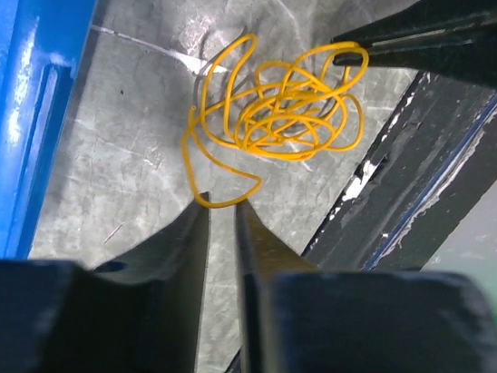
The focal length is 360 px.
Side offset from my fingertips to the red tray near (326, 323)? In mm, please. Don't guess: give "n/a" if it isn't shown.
n/a
